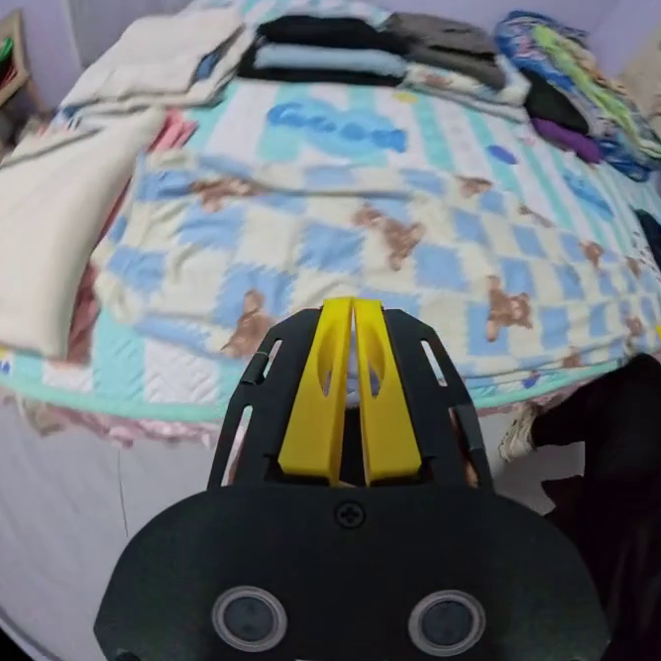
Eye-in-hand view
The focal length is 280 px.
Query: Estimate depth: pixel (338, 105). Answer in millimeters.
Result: Approximately 447 millimeters.
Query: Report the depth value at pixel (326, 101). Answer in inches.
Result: Approximately 17.6 inches.
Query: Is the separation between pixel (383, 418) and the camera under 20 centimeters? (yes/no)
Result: Yes.
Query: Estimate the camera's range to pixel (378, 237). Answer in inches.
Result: Approximately 12.8 inches.
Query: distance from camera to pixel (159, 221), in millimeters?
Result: Approximately 268 millimeters.
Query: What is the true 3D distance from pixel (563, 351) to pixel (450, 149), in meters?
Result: Approximately 0.445 meters.
